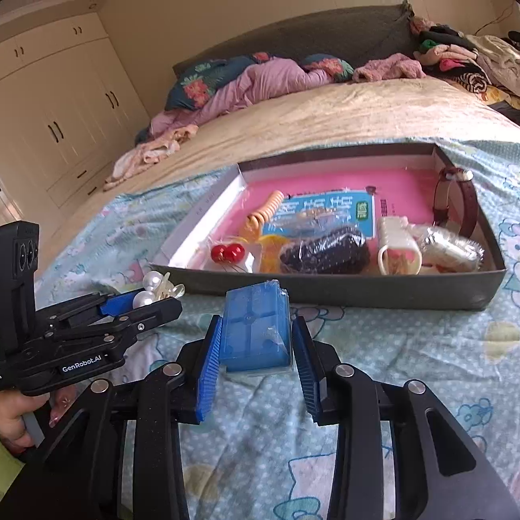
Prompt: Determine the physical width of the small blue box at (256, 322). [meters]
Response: 0.032

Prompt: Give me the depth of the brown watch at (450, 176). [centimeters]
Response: 12.7

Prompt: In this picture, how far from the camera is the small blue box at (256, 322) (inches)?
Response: 4.4

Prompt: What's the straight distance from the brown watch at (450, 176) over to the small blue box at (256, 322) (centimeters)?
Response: 16.4

